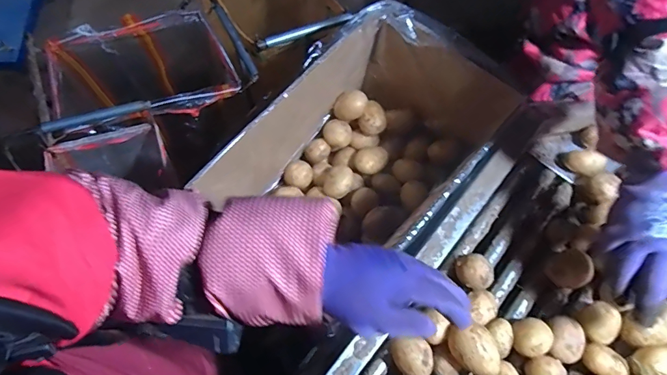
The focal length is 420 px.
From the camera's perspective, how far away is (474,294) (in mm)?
503

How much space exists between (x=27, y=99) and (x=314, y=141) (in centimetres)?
116.2

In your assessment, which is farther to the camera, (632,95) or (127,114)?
(127,114)

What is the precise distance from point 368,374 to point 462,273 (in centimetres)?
16.1

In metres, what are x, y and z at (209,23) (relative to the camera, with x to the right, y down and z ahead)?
(-0.219, -0.285, 0.727)

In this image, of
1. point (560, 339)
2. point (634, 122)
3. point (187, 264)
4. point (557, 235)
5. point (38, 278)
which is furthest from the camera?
point (557, 235)

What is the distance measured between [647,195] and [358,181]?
39.7cm

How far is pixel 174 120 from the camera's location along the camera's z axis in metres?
0.721

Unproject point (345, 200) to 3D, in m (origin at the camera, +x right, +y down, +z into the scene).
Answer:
(0.019, 0.023, 0.727)

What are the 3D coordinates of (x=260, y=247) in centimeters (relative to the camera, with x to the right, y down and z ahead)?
(-5.9, 4.8, 32.6)

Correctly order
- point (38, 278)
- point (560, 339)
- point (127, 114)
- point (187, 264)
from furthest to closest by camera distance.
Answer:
point (127, 114) → point (560, 339) → point (187, 264) → point (38, 278)

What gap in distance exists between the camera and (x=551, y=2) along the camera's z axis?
65.1 centimetres

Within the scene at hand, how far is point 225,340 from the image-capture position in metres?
0.351

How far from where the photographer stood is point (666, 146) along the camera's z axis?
0.409 m

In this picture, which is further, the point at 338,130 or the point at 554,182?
the point at 338,130

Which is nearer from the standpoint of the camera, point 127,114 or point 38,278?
point 38,278

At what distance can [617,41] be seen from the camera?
430mm

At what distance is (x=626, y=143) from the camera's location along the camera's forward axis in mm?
428

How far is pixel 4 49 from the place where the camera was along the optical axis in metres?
1.223

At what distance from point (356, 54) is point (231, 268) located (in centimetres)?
44.1

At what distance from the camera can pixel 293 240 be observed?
12.95 inches

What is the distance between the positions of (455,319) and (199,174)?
33.4 cm

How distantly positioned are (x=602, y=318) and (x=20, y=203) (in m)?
0.580
